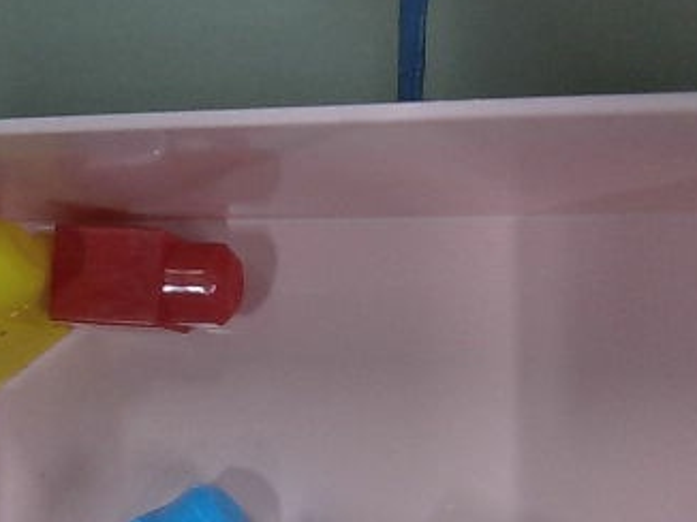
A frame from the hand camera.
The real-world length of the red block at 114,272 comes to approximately 61 millimetres.
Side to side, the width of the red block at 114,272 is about 30 millimetres.
